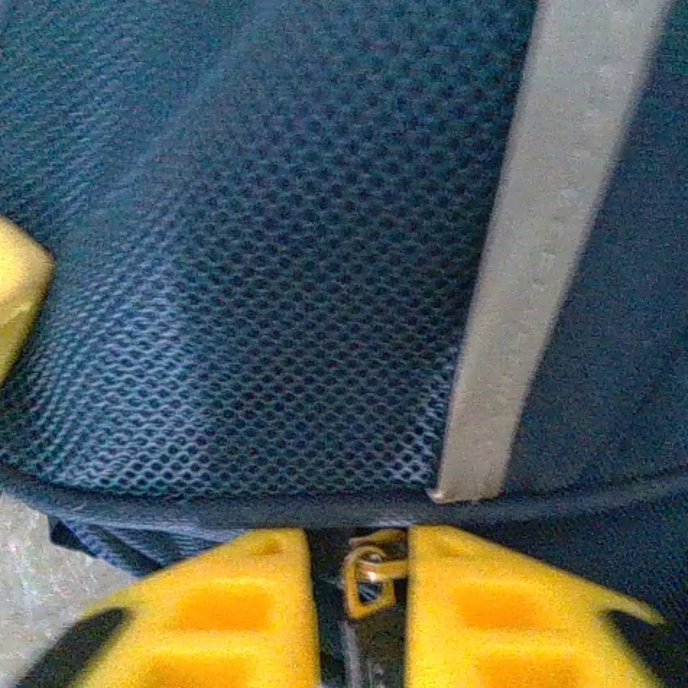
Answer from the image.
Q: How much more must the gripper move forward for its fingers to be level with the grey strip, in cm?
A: 0.7 cm.
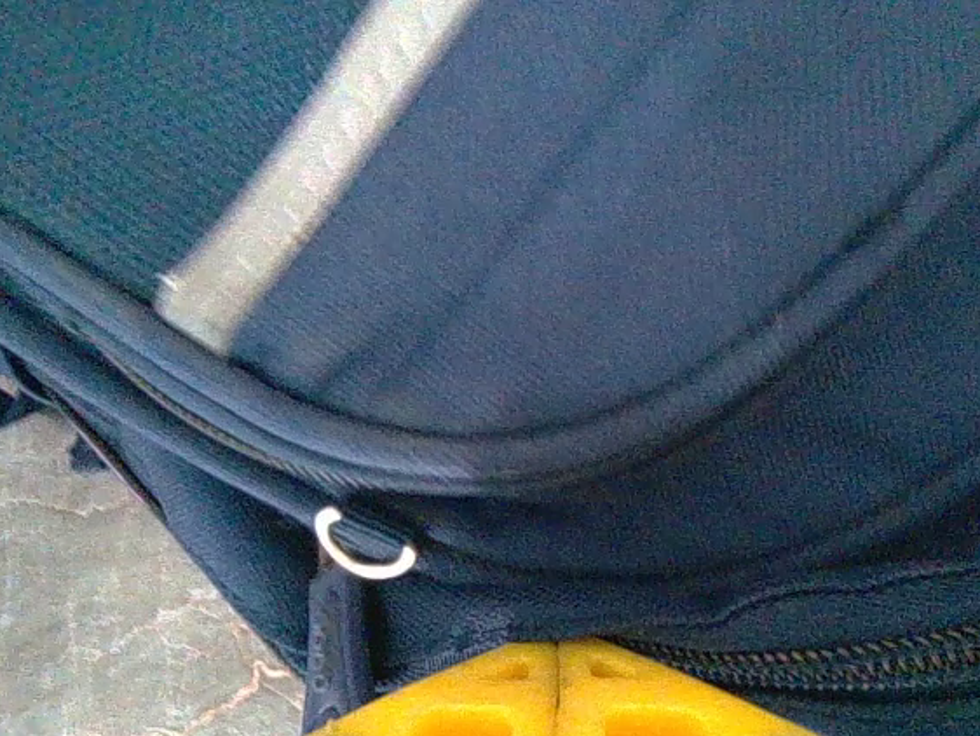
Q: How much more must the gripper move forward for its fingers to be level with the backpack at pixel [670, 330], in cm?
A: 1.1 cm.
